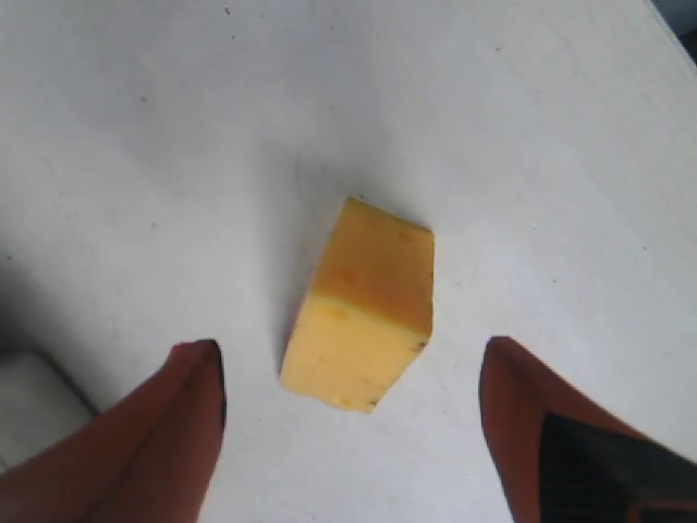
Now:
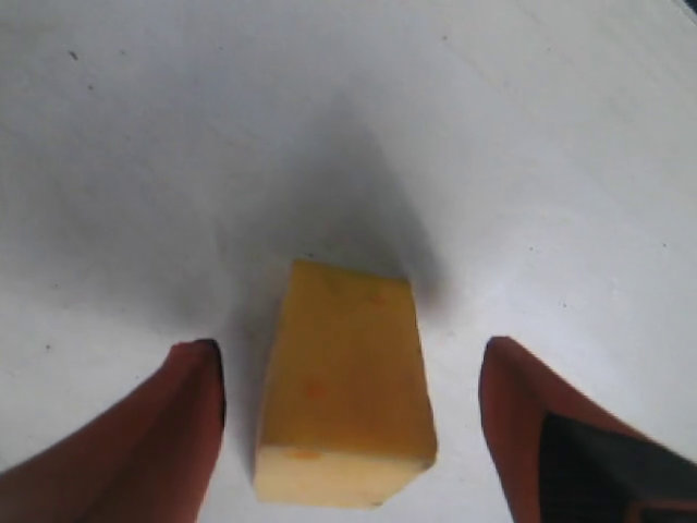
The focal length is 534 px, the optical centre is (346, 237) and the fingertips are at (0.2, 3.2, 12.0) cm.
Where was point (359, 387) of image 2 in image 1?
[383, 283]
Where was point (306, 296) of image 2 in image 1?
[354, 222]
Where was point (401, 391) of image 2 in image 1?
[413, 293]
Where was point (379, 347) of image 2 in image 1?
[402, 264]
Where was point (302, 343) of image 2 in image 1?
[346, 247]
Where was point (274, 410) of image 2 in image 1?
[320, 279]
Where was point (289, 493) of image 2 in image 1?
[310, 368]
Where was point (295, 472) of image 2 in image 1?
[324, 334]
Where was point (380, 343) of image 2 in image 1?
[403, 262]
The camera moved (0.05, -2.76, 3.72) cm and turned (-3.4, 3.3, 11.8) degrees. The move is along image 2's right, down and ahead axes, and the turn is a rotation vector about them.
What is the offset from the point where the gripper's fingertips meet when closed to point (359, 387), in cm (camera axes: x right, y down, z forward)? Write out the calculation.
In image 1: (383, 283)
Lens distortion: small
With the camera's turn undone = (383, 283) rotated by (3.4, -3.3, -11.8) degrees = (358, 246)
Parallax in y = 246 - 387 = -141 px
Pixels from centre = 246 - 237 = 9 px
Depth = (focal length · move down - pixels from centre · move ahead) / parallax = (534 · (-2.76) - 9 · 3.72) / (-141) = (-1473.84 - 33.48) / (-141) = -1507.32 / (-141) = 10.7 cm
Right of the camera = (x - centre x) · depth / focal length = (359 - 346) · 10.7 / 534 = 0.3 cm
Down from the camera = (y - centre y) · depth / focal length = (387 - 237) · 10.7 / 534 = 3.0 cm
Offset = (right, down, depth) - fingertips = (0.3, 3.0, 10.7) - (0.2, 3.2, 12.0) = (0.1, -0.2, -1.3) cm
Between the fingers? yes
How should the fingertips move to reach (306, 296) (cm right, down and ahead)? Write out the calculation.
In image 1: (354, 222)
Lens distortion: small
With the camera's turn undone = (354, 222) rotated by (3.4, -3.3, -11.8) degrees = (317, 192)
Parallax in y = 192 - 296 = -104 px
Pixels from centre = 192 - 237 = -45 px
Depth = (focal length · move down - pixels from centre · move ahead) / parallax = (534 · (-2.76) - (-45) · 3.72) / (-104) = (-1473.84 - (-167.4)) / (-104) = -1306.44 / (-104) = 12.6 cm
Right of the camera = (x - centre x) · depth / focal length = (306 - 346) · 12.6 / 534 = -0.9 cm
Down from the camera = (y - centre y) · depth / focal length = (296 - 237) · 12.6 / 534 = 1.4 cm
Offset = (right, down, depth) - fingertips = (-0.9, 1.4, 12.6) - (0.2, 3.2, 12.0) = (-1.1, -1.8, 0.6) cm
Between the fingers? maybe
